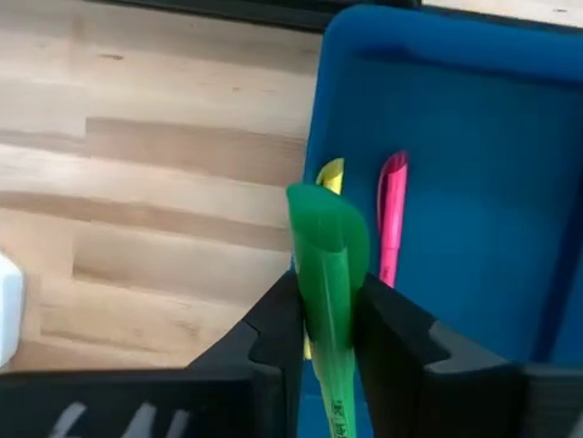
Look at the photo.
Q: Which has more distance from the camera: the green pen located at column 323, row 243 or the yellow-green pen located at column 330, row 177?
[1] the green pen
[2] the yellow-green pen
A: 2
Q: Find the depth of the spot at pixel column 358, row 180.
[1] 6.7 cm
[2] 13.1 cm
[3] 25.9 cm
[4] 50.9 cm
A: 3
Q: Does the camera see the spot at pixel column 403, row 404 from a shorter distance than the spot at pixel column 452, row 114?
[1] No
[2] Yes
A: 2
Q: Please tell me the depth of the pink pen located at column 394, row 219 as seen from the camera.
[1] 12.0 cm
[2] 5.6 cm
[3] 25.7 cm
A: 3
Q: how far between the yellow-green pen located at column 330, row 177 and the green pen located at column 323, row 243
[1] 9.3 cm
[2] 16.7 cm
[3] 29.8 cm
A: 2
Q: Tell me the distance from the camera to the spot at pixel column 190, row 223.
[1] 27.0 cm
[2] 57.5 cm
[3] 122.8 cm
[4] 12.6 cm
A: 1
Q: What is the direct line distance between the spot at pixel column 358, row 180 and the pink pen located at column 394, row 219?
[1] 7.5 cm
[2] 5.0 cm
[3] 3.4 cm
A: 3
